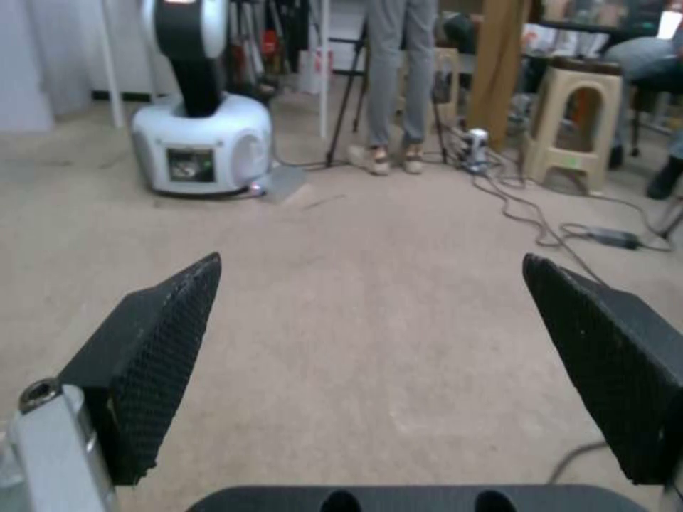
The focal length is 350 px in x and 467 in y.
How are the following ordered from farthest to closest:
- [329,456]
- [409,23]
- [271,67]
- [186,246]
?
1. [271,67]
2. [409,23]
3. [186,246]
4. [329,456]

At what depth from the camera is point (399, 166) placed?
1607mm

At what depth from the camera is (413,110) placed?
1486mm

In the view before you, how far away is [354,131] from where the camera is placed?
183.8 cm

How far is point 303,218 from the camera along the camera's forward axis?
1.166 meters

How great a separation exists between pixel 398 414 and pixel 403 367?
10.2cm

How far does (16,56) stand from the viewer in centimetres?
126.3

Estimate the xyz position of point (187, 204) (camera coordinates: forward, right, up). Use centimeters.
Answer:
(111.9, -50.5, 12.8)

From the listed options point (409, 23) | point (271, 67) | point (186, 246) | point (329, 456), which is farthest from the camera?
point (271, 67)

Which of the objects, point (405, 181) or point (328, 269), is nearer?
point (328, 269)

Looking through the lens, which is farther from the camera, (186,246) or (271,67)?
(271,67)

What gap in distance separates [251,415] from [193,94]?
85.6 centimetres

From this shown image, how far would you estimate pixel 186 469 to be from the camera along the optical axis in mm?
569

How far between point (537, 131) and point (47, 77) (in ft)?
6.962

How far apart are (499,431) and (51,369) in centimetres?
87.8

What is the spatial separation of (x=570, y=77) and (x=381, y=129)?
0.856 metres

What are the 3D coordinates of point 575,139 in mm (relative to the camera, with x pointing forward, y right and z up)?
(1675, 1134, 432)

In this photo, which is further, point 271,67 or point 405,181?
point 271,67

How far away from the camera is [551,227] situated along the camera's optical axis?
4.476 ft

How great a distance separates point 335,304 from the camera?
89.3cm

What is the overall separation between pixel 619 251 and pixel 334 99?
5.232 feet

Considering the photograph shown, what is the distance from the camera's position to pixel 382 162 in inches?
58.25

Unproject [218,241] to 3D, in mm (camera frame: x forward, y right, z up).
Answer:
(1009, -365, 34)
